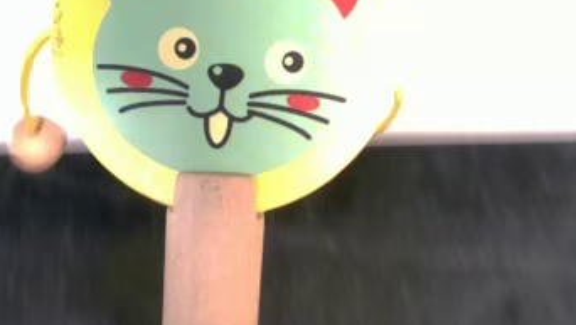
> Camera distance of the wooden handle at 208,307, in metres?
0.085 metres
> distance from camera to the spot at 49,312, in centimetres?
22.8 centimetres
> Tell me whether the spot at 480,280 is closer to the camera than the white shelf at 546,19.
No
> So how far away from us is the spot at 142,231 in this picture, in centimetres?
24.5 centimetres
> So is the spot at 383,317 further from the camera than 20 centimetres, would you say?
Yes
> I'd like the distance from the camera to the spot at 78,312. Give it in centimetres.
23.1 centimetres
